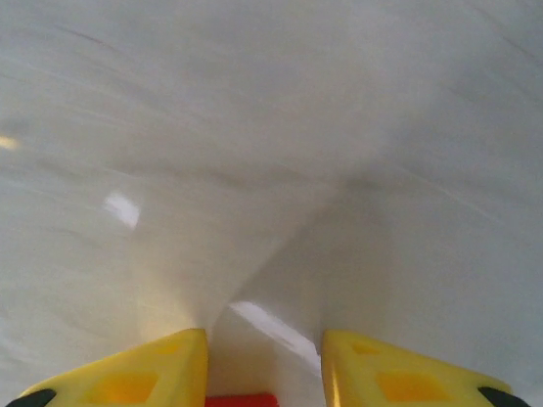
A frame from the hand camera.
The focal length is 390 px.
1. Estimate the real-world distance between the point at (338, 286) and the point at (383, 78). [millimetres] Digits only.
46
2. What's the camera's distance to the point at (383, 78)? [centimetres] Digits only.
7.4
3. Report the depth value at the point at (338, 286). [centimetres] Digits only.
9.0
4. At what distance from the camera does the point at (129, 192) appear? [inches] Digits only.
3.2
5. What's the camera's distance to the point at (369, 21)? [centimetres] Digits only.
7.1
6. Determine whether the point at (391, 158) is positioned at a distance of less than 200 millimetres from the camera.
Yes
